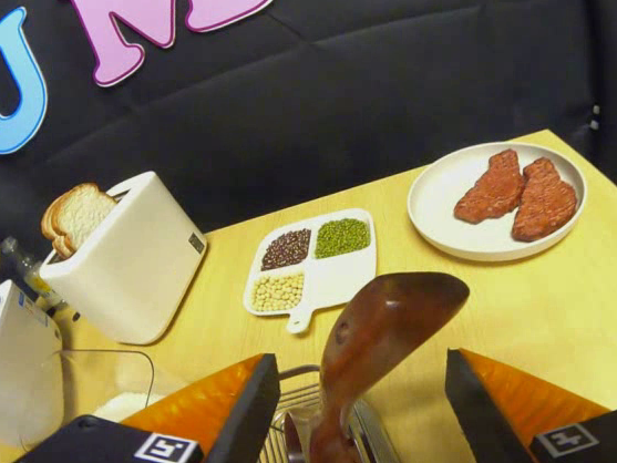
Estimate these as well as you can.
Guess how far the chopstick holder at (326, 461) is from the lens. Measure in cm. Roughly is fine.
It's roughly 13 cm from the lens.

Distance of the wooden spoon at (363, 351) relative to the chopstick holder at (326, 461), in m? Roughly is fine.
Just about 0.08 m.

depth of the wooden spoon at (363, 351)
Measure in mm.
Roughly 99 mm.

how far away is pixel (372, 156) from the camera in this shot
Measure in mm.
Maybe 591 mm.

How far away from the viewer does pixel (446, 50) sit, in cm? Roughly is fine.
Approximately 47 cm.

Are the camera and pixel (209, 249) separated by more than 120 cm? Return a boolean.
False

